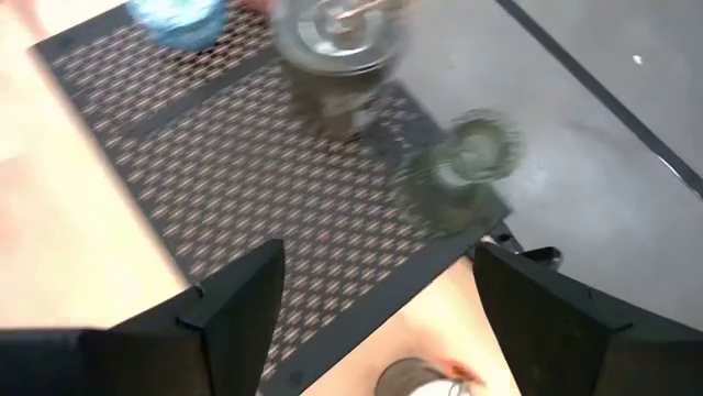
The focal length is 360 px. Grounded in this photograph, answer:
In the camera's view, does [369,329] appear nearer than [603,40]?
Yes

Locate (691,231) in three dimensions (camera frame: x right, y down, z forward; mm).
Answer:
(1264, 125, 1309)

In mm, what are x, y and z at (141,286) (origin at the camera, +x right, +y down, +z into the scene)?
(-210, 89, 355)

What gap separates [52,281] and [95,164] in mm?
125

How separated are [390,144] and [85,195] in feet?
1.08

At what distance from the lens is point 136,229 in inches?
14.56

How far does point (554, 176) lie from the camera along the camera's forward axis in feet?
4.34

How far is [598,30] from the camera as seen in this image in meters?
1.53

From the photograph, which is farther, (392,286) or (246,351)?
(392,286)

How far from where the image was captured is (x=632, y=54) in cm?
150.9

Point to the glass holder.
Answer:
(461, 165)

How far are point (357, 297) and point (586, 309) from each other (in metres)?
0.18

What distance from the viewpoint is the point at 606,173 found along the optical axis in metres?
1.34

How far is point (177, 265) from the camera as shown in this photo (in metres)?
0.24

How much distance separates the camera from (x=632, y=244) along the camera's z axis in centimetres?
127.6

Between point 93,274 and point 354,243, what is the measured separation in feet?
0.93

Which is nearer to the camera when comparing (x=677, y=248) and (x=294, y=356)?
(x=294, y=356)

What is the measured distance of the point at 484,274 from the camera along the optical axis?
0.327 ft
